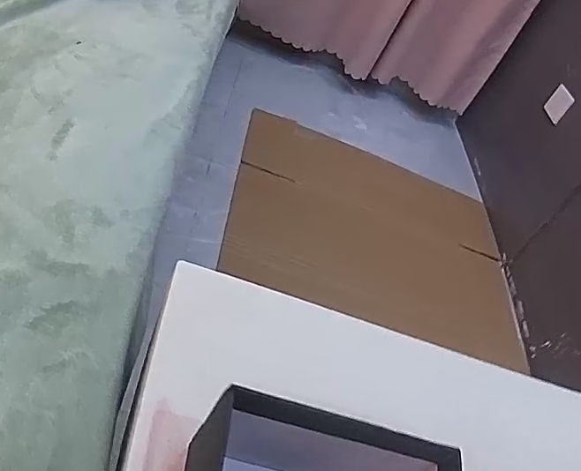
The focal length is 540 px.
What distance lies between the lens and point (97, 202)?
0.318 m

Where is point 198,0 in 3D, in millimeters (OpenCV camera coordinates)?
(-106, -285, 602)

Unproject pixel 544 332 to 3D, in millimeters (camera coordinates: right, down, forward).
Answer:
(554, 191, 1080)

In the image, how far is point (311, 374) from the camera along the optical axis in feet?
0.927

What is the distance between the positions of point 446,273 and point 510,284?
204mm

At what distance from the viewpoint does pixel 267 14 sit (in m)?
1.530

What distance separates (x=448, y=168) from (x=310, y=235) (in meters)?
0.658

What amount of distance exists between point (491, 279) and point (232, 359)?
43.35 inches

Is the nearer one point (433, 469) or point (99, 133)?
point (433, 469)

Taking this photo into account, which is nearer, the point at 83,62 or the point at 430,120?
the point at 83,62

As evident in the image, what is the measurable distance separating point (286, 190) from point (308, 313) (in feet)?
2.825

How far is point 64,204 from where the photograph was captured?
0.305 m

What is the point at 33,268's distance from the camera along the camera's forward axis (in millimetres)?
262

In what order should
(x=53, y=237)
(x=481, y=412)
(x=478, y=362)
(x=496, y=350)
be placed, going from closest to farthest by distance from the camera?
(x=53, y=237) < (x=481, y=412) < (x=478, y=362) < (x=496, y=350)

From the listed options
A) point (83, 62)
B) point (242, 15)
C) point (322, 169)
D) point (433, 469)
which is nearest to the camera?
point (433, 469)

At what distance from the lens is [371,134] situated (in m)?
1.502

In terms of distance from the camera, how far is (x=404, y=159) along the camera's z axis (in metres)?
1.481

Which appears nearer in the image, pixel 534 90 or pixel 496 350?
pixel 496 350

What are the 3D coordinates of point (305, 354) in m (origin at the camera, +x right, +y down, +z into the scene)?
(0.009, 0.064, 0.291)

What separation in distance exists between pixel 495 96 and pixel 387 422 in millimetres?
1549

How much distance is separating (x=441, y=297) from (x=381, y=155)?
1.558ft

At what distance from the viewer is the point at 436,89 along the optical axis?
5.424ft

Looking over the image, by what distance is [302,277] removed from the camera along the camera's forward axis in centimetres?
99.8
